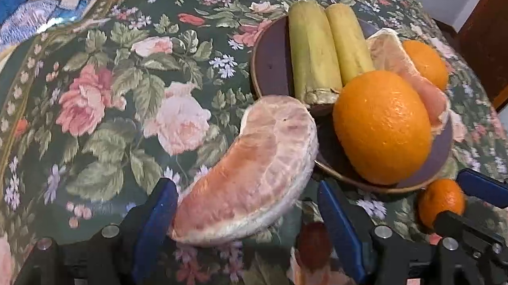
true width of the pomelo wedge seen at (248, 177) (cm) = 4.3
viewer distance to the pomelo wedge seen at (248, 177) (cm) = 11.6
